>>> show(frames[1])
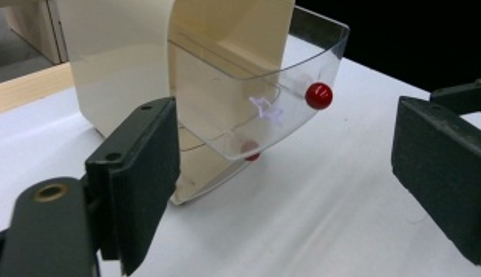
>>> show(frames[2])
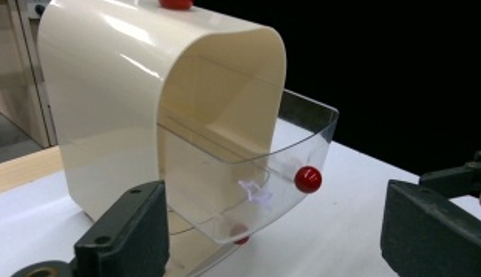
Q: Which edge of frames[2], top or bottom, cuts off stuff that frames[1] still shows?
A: bottom
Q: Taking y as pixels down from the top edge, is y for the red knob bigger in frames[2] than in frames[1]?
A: yes
